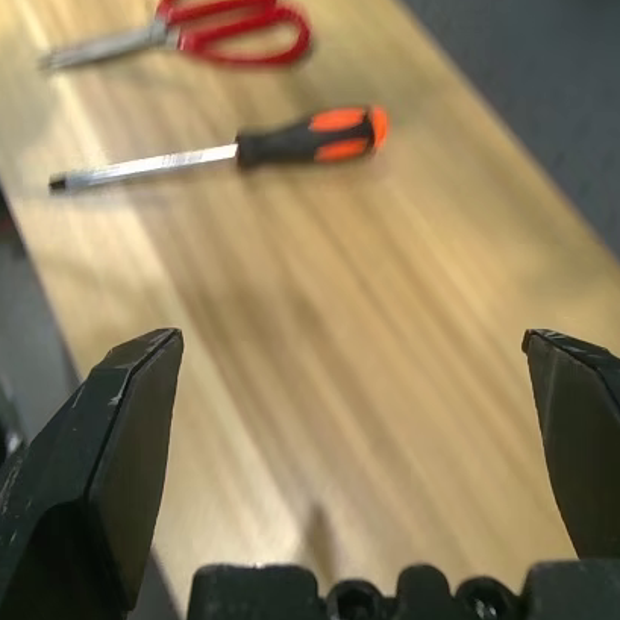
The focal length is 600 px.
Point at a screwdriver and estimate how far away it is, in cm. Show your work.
Position in the image: (341, 134)
Endpoints: (50, 182), (386, 126)
Size in the image = sqrt((386 - 50)^2 + (182 - 126)^2) = 341 px
Physical size ≈ 17.9 cm
Depth = focal length * physical size / size in the image = 600 * 17.9 / 341 = 31.5 cm
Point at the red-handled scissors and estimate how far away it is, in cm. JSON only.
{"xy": [255, 9], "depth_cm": 38.8}
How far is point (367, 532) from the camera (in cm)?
23.6
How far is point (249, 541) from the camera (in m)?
0.225
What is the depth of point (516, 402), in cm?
27.9
